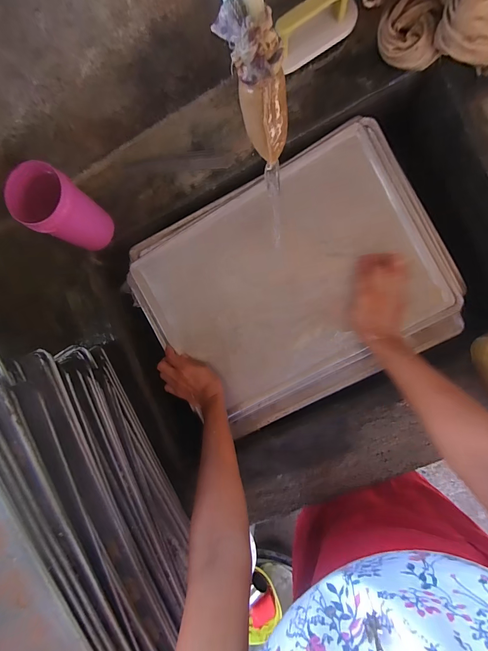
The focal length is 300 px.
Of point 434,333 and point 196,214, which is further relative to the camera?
point 196,214

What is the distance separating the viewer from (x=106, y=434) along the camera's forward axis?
16.24 inches

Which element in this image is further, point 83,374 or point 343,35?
point 343,35

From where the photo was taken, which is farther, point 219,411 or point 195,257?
point 195,257

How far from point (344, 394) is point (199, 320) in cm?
27.9

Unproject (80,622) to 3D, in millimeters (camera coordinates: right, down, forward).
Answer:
(-158, 287, 267)

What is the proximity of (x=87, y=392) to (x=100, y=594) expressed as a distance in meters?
0.234

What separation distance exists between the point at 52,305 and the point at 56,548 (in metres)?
0.417

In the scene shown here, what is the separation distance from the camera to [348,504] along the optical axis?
1.960 feet

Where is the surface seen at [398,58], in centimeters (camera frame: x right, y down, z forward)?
(21.4, -37.0, 45.9)

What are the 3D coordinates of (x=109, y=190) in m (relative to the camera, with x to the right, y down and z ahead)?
(-0.237, -0.234, 0.542)

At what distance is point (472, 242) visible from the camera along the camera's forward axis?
55.6cm

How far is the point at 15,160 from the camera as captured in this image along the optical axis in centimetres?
48.3

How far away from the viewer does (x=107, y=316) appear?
55.4cm

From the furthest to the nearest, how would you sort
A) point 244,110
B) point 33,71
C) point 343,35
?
1. point 343,35
2. point 33,71
3. point 244,110

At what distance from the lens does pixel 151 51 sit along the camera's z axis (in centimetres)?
43.3

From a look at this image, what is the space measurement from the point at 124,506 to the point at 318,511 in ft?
1.398

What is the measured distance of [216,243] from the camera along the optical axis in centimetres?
53.7

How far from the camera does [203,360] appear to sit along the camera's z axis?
1.769 feet

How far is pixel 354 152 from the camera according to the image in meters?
0.515

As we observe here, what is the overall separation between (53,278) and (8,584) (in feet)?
1.513

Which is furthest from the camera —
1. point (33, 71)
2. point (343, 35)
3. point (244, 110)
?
point (343, 35)

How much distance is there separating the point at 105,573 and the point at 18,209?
0.469 m
